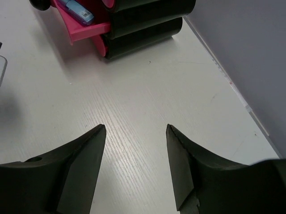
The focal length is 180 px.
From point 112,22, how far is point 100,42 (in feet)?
0.221

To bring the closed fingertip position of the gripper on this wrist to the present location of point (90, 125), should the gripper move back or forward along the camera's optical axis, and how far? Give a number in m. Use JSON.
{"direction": "forward", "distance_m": 0.172}

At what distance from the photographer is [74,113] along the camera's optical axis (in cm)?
32.2

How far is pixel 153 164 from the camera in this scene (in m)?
0.327

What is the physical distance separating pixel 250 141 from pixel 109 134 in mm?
321

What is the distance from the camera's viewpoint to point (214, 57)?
47.2 centimetres

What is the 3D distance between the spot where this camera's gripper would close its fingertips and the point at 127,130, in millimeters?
190

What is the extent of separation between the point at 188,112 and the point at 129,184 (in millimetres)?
193

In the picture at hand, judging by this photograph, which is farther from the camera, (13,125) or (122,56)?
(122,56)

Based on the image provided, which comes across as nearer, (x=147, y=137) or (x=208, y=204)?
(x=208, y=204)

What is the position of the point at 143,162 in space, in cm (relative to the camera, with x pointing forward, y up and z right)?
(32.4, -9.8, 0.0)

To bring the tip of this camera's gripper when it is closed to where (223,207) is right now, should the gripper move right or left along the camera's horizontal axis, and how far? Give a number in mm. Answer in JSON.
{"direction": "right", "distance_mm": 31}

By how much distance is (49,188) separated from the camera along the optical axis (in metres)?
0.062

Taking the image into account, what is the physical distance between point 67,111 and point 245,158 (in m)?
0.385

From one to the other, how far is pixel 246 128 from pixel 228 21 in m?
0.260

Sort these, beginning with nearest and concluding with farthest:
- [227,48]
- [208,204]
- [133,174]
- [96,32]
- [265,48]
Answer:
[208,204], [96,32], [133,174], [265,48], [227,48]

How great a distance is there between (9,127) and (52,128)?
0.065 metres

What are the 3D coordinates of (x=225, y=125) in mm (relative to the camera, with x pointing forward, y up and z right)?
(398, -35, 188)

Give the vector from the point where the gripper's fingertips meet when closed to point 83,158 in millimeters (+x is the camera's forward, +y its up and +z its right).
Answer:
(-54, -10, -26)

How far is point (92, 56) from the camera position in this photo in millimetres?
371

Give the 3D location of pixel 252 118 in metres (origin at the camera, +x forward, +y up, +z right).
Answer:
(0.426, -0.020, 0.268)

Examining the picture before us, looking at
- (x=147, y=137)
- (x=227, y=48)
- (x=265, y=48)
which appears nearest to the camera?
(x=147, y=137)

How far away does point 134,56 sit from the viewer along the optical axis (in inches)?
15.66

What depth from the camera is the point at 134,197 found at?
0.300 m

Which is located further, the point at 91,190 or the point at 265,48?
the point at 265,48

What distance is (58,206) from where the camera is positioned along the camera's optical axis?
0.236ft

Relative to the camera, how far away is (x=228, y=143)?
0.384 metres
